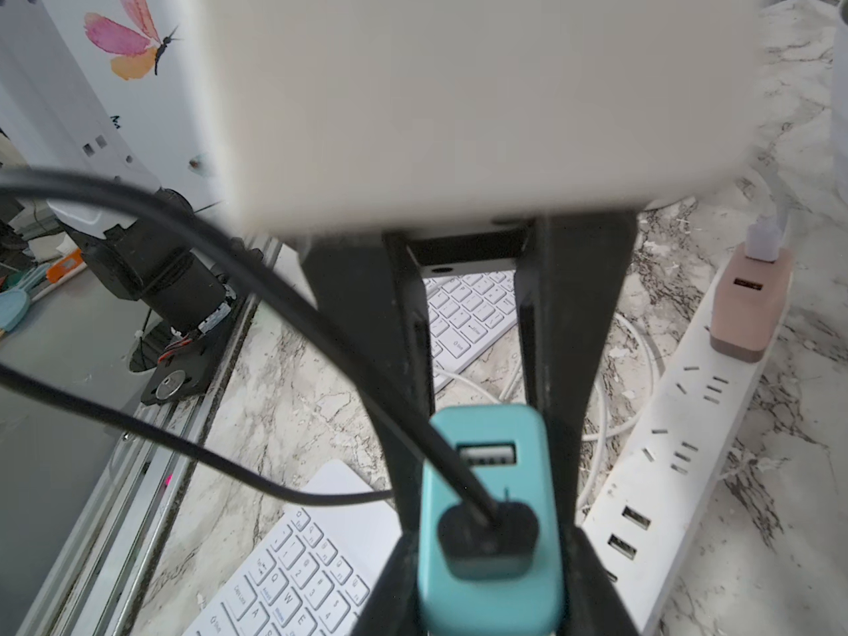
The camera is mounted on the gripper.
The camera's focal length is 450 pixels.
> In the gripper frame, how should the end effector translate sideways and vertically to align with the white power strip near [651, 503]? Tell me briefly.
Move the gripper 8.0cm to the right and 8.6cm down.
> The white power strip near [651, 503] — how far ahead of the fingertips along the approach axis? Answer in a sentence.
Along the gripper's pointing direction, the white power strip lies ahead of the fingertips by 8.8cm.
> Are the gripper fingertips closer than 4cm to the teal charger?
Yes
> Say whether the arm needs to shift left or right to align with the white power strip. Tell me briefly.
The white power strip lies to the gripper's right.
